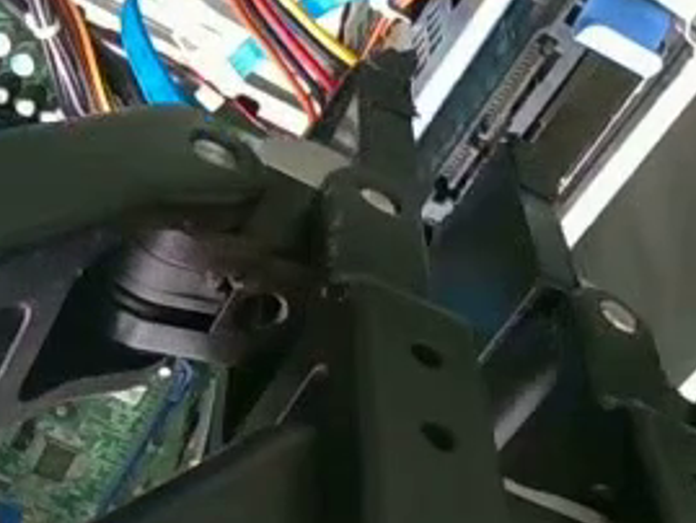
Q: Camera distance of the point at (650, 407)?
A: 111mm.
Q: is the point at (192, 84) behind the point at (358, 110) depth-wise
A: Yes.
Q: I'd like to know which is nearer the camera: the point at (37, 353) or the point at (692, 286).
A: The point at (37, 353).
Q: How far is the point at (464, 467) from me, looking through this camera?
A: 80mm.
